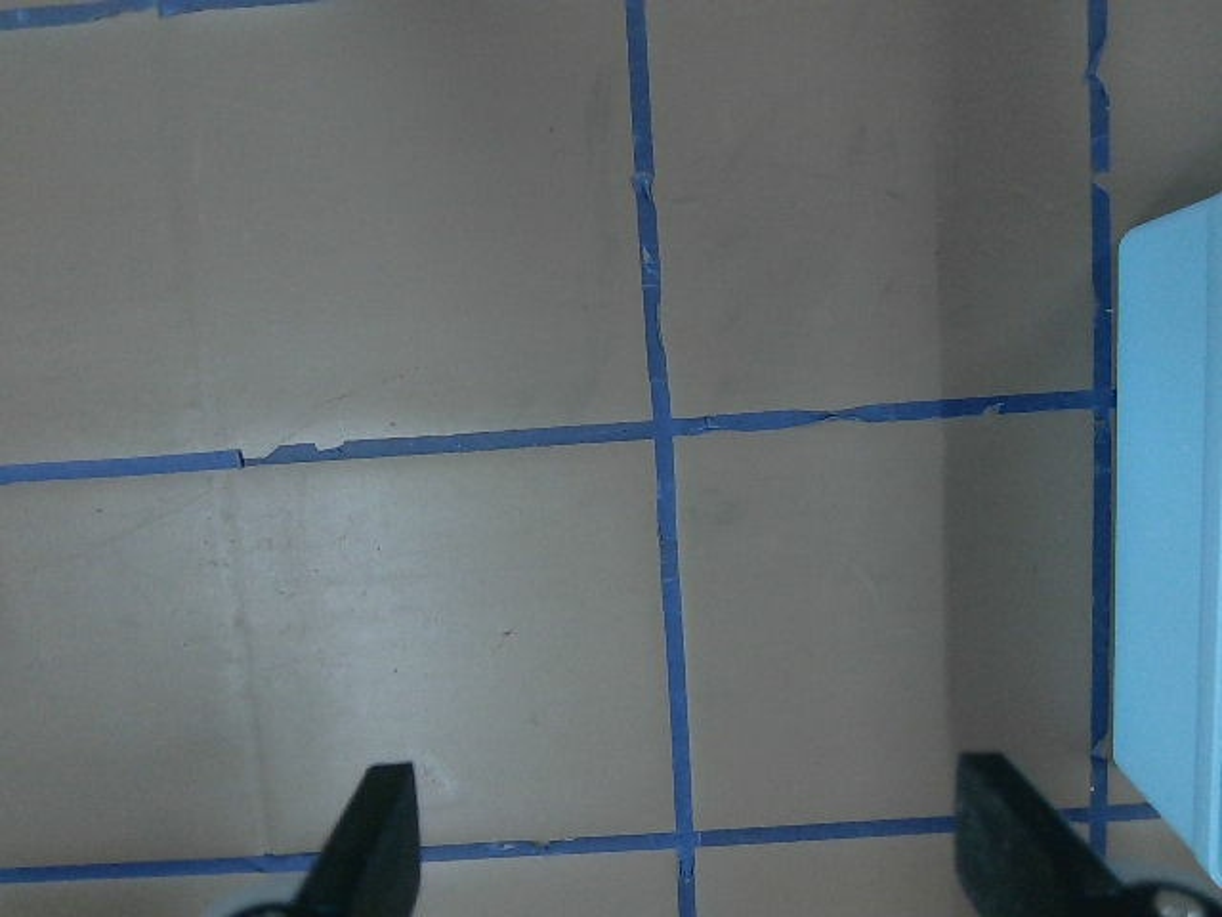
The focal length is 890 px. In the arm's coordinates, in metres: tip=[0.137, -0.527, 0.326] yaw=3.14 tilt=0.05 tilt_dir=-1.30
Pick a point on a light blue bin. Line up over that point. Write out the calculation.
Light blue bin: pixel (1169, 463)
Spot straight below the gripper: (647, 526)
Error right in the picture ≈ 0.256 m
Error up in the picture ≈ 0.032 m
Picture right, in the arm's axes = (cos(yaw), sin(yaw)) = (cos(3.14), sin(3.14)) = (-1.000, 0.002)
Picture up, in the arm's axes = (-sin(yaw), cos(yaw)) = (-0.002, -1.000)
Move = error right × picture right + error up × picture up = 0.256 × (-1.000, 0.002) + 0.032 × (-0.002, -1.000) = (-0.256, -0.031) m
Target = tip + move = (0.137, -0.527) + (-0.256, -0.031) = (-0.119, -0.558) m
Distance to move = √((-0.256)² + (-0.031)²) = 0.258 m
Already lined up (within 0.02 m)? 0.258 ≥ 0.02, so no
